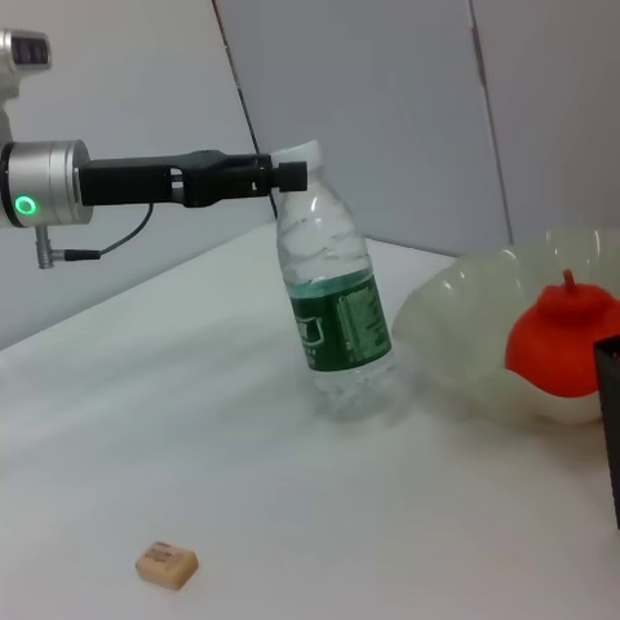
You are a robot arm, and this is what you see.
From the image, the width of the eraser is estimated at 2.4 cm.
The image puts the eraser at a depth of 46.7 cm.
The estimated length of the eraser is 3.6 cm.
